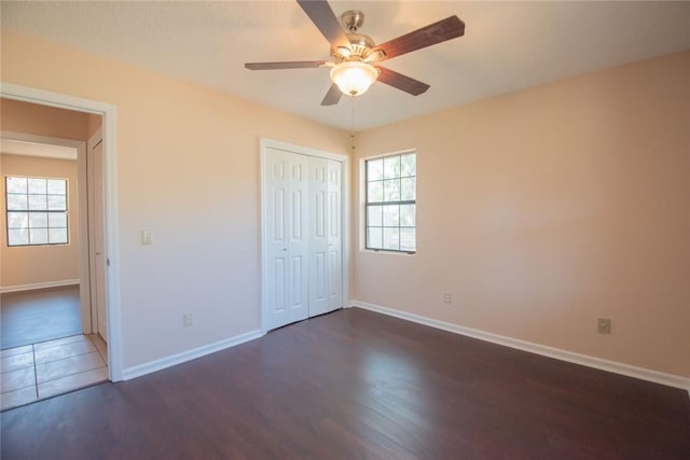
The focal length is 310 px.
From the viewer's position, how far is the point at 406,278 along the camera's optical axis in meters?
3.90

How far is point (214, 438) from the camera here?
1.83 meters

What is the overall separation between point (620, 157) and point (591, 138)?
10.4 inches

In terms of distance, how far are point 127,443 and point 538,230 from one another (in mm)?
3465

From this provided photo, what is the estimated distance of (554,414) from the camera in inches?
79.7

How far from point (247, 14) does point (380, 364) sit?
274 cm

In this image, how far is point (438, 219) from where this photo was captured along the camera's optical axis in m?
3.59

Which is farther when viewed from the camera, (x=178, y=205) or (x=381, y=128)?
(x=381, y=128)

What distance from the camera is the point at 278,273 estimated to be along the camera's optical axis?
3.65 meters

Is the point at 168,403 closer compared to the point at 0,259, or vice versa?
the point at 168,403

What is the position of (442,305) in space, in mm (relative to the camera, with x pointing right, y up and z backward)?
(1114, -862, -3580)

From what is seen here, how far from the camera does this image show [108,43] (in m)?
2.18

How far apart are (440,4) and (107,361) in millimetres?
3718

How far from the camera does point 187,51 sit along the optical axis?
2.27 m

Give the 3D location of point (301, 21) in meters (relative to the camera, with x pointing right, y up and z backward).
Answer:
(-0.27, 1.27, -1.91)

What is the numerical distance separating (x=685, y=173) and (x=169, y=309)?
4.18 meters

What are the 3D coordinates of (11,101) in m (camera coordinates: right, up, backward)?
(-3.17, 1.22, -2.98)

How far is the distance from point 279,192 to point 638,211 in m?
3.28

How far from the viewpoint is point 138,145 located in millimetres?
2555

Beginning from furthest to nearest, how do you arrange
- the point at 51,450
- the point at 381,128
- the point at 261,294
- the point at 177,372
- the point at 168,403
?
the point at 381,128 → the point at 261,294 → the point at 177,372 → the point at 168,403 → the point at 51,450

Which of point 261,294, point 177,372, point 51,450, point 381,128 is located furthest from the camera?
point 381,128

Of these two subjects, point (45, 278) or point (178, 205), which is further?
point (45, 278)

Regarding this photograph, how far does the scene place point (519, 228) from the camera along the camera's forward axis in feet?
9.93
